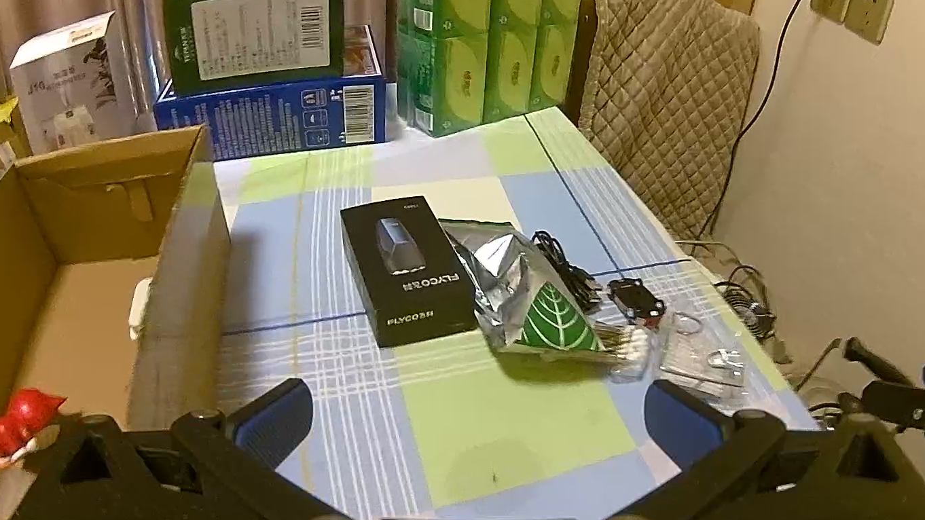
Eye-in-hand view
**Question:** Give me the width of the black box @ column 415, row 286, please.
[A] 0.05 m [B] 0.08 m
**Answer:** B

